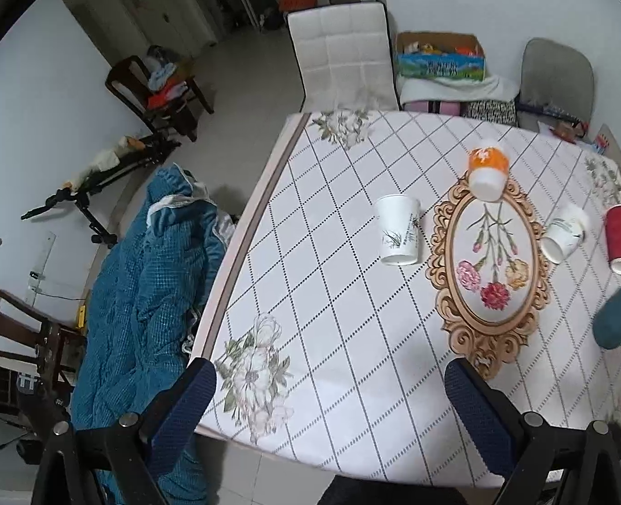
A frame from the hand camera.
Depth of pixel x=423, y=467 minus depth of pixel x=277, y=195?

about -27.1 centimetres

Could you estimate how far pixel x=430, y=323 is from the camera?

about 35.5 centimetres

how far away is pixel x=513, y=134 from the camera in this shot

about 45.7 centimetres

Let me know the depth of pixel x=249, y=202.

about 54.9 centimetres

